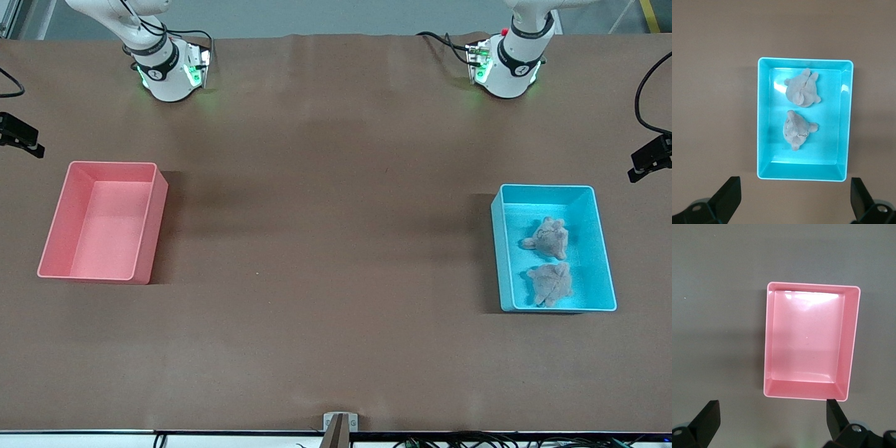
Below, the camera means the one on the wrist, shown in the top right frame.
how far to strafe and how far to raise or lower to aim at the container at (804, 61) 0.1 inches right and 7.0 inches up.
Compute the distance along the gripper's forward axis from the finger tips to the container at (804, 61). 13.0 inches.
